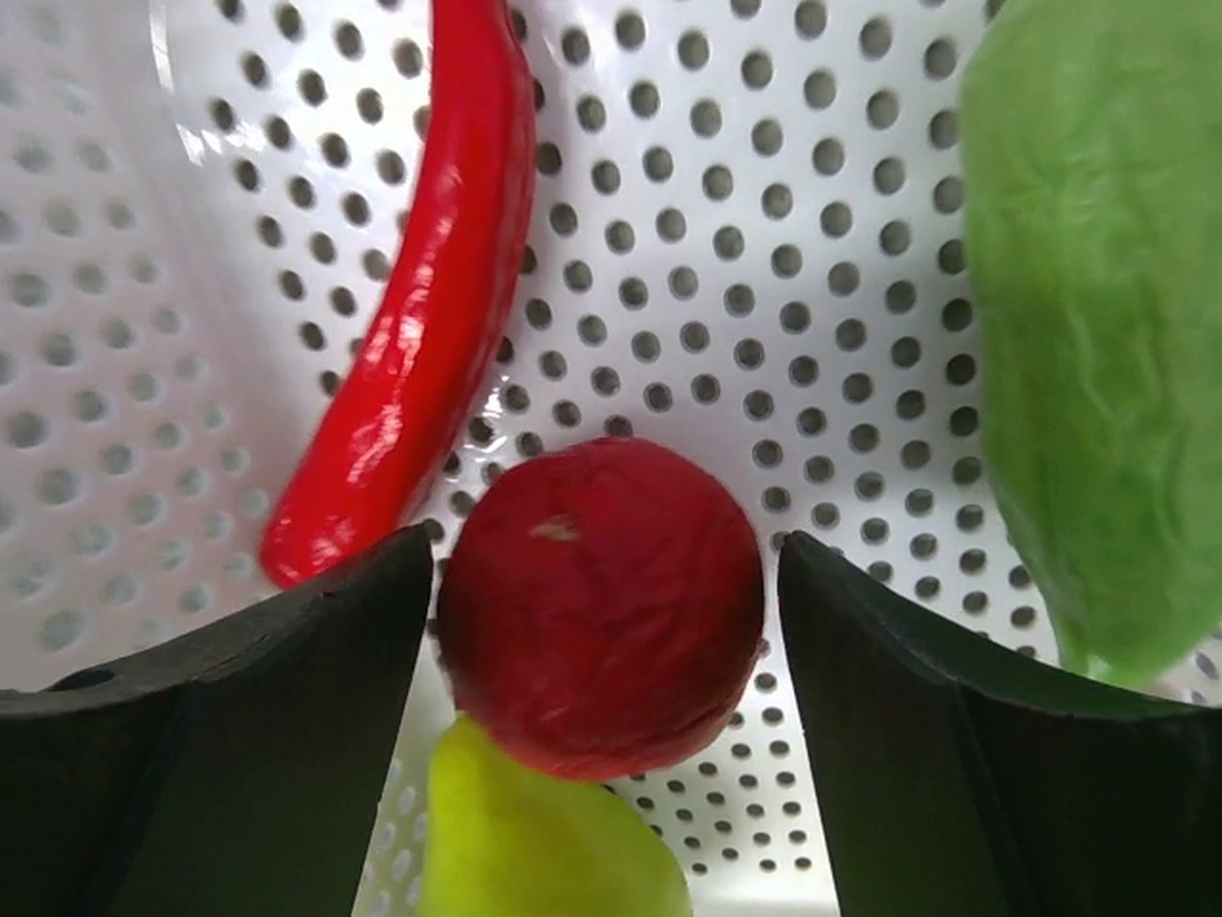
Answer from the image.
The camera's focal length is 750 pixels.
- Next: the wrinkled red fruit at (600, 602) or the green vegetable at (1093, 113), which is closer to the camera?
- the green vegetable
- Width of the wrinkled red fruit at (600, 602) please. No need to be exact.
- 59 millimetres
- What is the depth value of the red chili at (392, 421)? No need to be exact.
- 148 millimetres
